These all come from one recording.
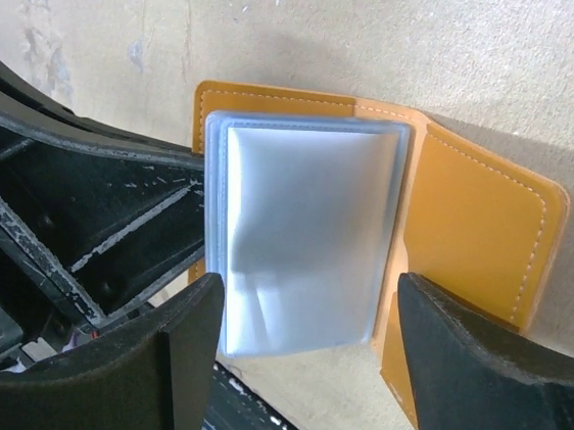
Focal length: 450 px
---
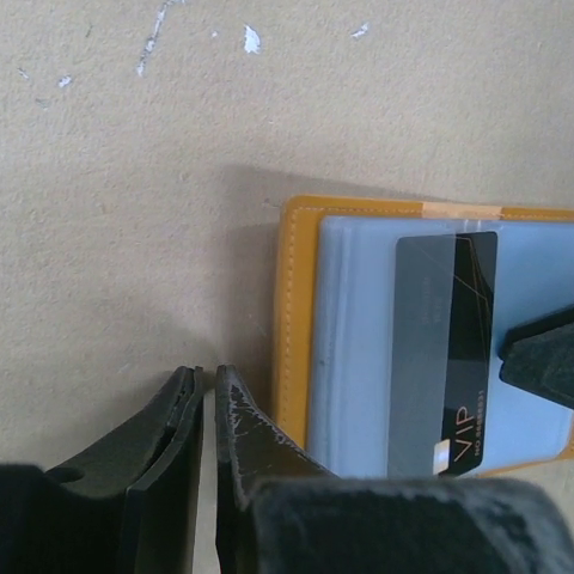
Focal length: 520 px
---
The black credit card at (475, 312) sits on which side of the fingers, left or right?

right

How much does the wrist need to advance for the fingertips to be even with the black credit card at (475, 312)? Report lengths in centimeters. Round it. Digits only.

3

